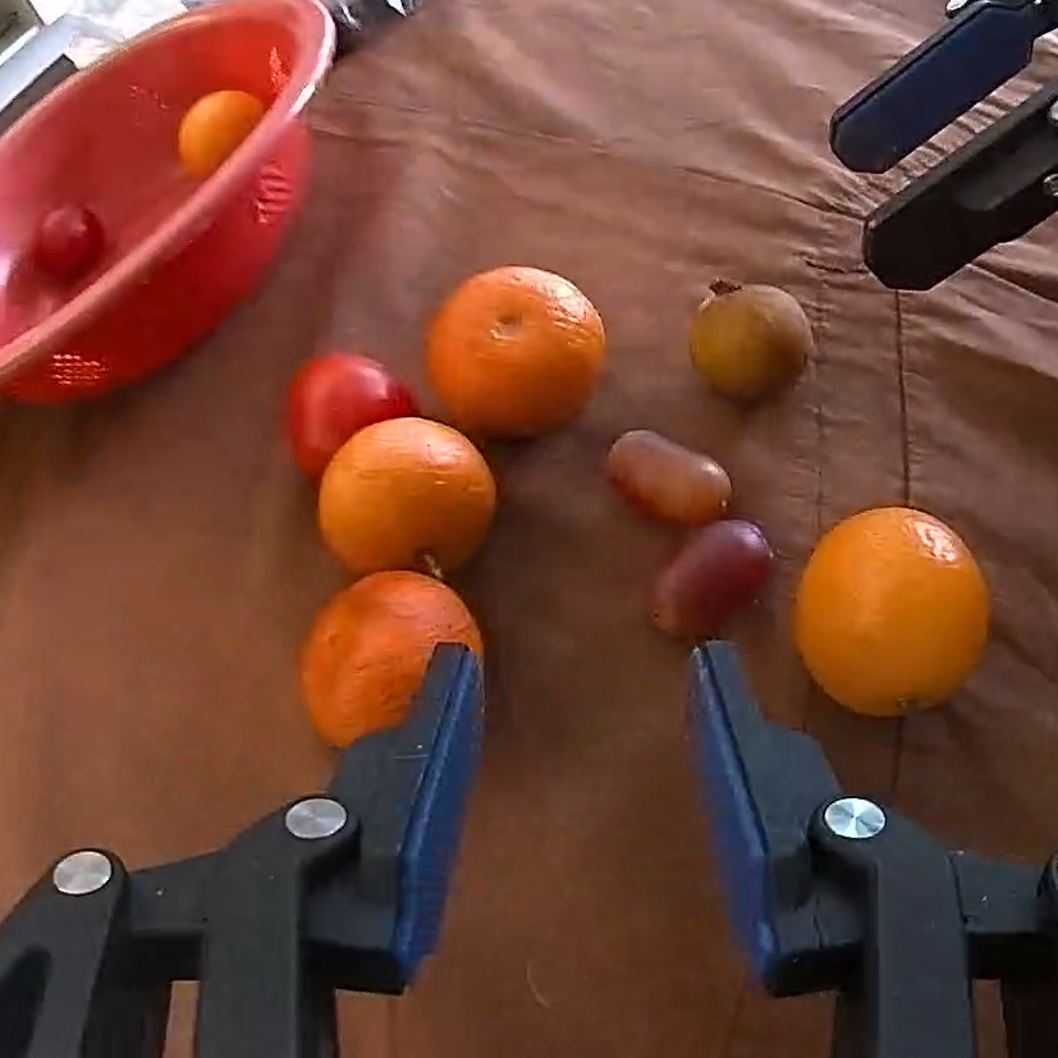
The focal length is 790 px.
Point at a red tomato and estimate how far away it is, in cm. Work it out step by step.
Position in the image: (343, 408)
Edges: (288, 437), (387, 371)
Size in pixels = √((387 - 288)² + (437 - 371)²) = 119 px
True size ≈ 2.7 cm
Distance from the camera = focal length × true size / size in pixels = 790 × 2.7 / 119 = 17.9 cm
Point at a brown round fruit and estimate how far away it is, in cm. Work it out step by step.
Position in the image: (747, 339)
Edges: (688, 344), (813, 344)
Size in pixels = 813 - 688 = 125 px
True size ≈ 2.7 cm
Distance from the camera = focal length × true size / size in pixels = 790 × 2.7 / 125 = 17.1 cm
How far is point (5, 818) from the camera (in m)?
0.16
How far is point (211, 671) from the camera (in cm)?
17.0
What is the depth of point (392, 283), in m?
0.22
